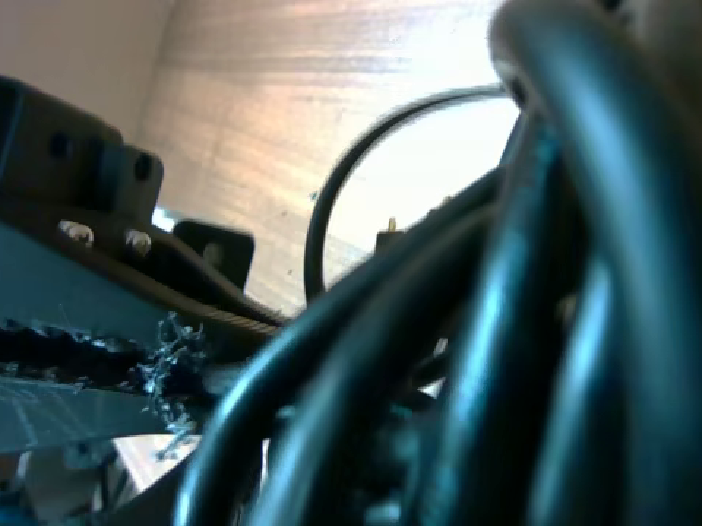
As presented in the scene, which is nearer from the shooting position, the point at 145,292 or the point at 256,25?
the point at 145,292

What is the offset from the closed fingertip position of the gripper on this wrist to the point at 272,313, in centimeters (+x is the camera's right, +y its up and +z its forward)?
(-2.6, 2.2, 2.7)

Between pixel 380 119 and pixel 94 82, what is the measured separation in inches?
20.58

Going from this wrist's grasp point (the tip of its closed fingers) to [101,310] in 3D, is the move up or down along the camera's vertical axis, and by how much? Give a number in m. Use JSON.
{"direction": "up", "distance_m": 0.026}

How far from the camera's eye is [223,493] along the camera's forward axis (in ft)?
0.239

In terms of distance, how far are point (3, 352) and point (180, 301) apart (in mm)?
32

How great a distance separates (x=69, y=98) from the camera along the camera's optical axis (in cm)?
68.7

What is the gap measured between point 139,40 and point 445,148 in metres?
0.590

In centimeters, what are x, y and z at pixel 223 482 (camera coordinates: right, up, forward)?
(-1.9, -3.3, 7.3)

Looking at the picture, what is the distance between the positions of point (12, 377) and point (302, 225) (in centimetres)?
35.3

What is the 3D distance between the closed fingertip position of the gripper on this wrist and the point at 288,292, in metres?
0.351

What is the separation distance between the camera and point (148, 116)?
2.406ft

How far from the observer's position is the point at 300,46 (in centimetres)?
47.5

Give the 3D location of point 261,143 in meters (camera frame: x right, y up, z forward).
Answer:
(-0.093, 0.125, 0.503)

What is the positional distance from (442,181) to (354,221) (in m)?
0.088

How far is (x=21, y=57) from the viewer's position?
639mm

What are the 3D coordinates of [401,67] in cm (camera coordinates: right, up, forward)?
(4.1, 15.5, 37.3)

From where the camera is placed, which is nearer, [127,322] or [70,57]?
[127,322]

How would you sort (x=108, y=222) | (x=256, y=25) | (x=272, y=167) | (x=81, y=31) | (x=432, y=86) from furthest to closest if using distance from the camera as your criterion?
1. (x=81, y=31)
2. (x=256, y=25)
3. (x=272, y=167)
4. (x=432, y=86)
5. (x=108, y=222)

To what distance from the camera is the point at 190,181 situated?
0.608 metres

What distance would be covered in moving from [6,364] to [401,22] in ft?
1.224

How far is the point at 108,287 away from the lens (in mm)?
90

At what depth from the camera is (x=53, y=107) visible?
0.421 ft

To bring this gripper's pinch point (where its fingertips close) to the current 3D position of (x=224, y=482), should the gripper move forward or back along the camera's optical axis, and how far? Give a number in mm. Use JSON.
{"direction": "back", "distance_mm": 21}

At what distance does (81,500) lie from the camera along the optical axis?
2.461 metres

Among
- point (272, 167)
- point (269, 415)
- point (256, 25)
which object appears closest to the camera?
point (269, 415)

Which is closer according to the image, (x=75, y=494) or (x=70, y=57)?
(x=70, y=57)
